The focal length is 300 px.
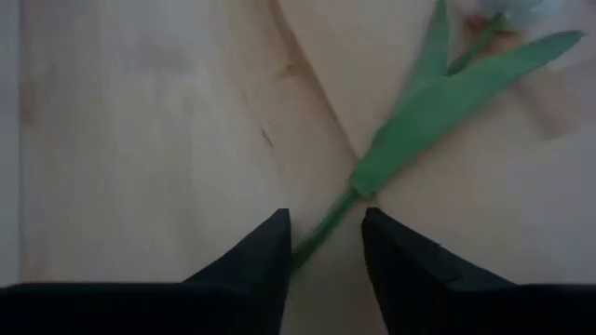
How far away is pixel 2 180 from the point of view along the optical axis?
0.127m

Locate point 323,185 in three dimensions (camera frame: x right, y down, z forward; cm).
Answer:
(0.9, 0.6, 11.3)

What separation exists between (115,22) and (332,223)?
151 mm

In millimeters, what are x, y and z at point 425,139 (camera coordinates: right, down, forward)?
(47, -11, 113)

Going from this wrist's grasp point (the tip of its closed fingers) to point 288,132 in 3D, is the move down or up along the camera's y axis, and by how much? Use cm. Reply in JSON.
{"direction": "up", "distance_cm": 3.3}

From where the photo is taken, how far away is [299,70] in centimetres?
13.2

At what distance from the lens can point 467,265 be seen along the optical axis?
0.065 meters

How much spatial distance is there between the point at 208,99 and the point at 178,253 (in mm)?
66

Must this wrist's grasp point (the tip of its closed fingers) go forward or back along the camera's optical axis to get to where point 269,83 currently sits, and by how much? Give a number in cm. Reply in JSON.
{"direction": "forward", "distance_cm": 2.2}

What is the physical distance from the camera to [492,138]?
113 millimetres

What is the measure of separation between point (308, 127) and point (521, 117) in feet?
0.268

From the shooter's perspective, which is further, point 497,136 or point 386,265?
point 497,136

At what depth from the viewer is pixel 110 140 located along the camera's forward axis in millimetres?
130

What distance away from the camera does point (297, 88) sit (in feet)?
0.423

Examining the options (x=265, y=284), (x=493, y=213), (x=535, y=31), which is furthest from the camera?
(x=535, y=31)

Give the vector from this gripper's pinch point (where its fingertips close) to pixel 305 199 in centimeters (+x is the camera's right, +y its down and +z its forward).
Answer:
(-0.9, -0.7, 0.2)

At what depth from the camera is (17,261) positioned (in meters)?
0.113

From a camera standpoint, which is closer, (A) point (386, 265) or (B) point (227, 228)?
(A) point (386, 265)

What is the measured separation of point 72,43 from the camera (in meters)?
0.153

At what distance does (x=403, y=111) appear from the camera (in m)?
0.117

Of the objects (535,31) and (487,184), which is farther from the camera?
(535,31)

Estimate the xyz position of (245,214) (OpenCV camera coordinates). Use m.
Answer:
(-0.020, 0.017, 0.112)

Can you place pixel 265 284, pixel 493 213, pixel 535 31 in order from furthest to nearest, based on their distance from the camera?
pixel 535 31 > pixel 493 213 > pixel 265 284

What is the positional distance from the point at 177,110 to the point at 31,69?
8.5 cm

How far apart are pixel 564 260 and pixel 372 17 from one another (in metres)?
0.120

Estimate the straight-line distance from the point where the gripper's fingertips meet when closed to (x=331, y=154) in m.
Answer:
0.025

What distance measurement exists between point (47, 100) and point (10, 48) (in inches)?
1.78
